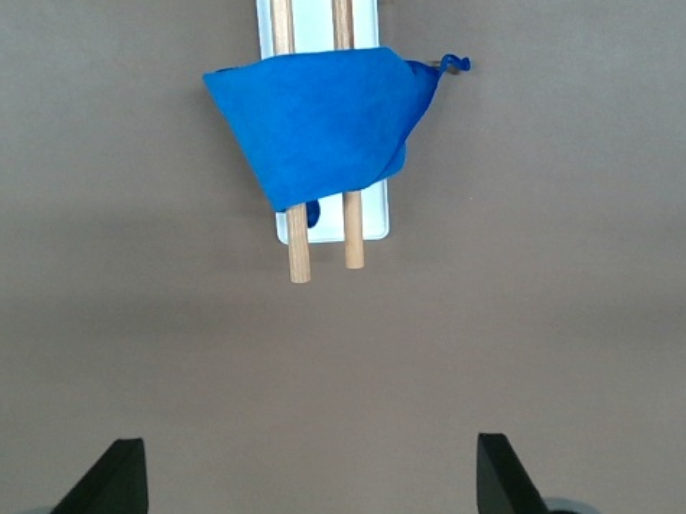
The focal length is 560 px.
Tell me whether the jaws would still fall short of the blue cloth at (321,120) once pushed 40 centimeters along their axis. No
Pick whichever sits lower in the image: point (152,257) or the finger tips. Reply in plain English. The finger tips are lower in the image.
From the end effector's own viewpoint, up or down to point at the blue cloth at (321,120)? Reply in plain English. For the jaws to point directly at the blue cloth at (321,120), the camera frame direction is up.
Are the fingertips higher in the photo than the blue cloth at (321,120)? No.
